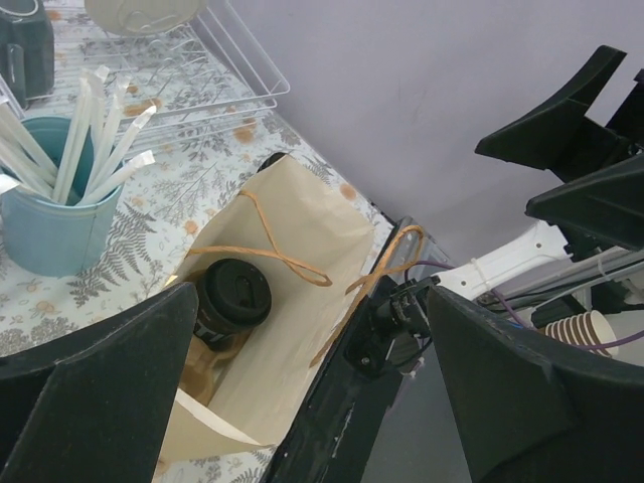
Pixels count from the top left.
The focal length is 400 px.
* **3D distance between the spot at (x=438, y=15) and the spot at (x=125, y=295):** 620mm
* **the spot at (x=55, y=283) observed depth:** 452mm
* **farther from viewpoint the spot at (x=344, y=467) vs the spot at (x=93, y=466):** The spot at (x=344, y=467)
